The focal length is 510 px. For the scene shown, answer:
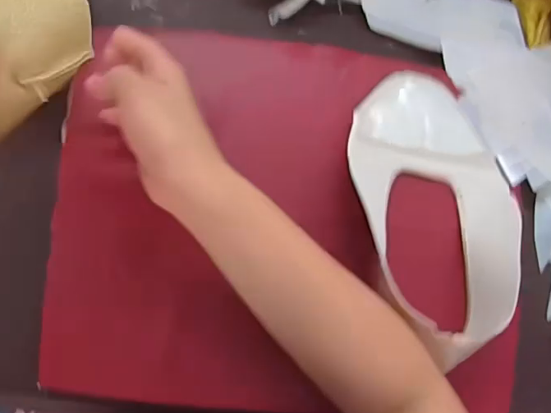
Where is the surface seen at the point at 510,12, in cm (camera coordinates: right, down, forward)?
(24.0, -19.1, 43.5)

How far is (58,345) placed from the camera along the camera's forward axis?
13.56 inches

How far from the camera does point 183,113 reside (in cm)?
29.3

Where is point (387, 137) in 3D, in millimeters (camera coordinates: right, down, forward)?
(94, -57, 409)

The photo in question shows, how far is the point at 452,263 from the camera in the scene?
1.324ft

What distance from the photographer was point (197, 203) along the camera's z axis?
0.294 metres

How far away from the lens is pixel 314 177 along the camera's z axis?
1.320 ft

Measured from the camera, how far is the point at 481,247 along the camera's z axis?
1.318 feet

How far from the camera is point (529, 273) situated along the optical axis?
44.5 cm

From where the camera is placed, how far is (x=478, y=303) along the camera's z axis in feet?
1.290

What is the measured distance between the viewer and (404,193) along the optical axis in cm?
40.7

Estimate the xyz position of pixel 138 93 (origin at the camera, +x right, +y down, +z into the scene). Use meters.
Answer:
(-0.078, -0.068, 0.288)
